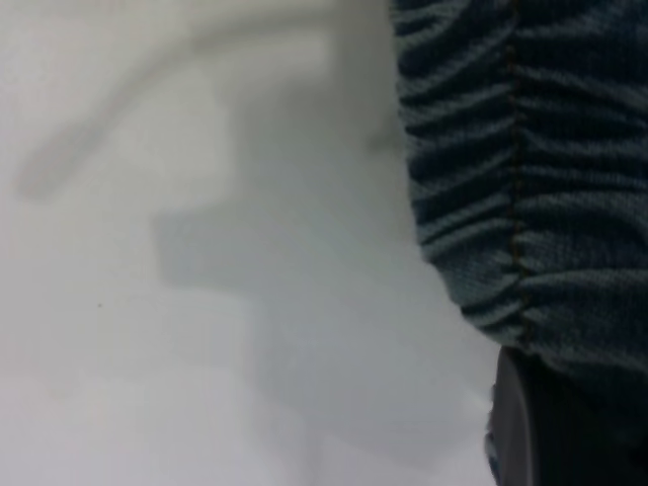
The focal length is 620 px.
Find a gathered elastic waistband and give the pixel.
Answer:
(506, 172)

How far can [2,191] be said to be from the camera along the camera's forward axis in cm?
24.6

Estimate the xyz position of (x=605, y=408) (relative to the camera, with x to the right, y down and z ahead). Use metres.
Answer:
(0.046, 0.026, 0.105)

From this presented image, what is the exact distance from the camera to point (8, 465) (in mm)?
282

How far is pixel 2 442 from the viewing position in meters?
0.278

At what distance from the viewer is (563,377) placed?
11.3cm

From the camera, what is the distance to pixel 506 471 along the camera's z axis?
0.403 feet

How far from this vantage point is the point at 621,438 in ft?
0.323

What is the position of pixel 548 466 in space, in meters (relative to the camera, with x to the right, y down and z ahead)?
(0.030, 0.030, 0.088)

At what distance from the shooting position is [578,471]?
0.086 m

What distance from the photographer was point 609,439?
9.7 cm
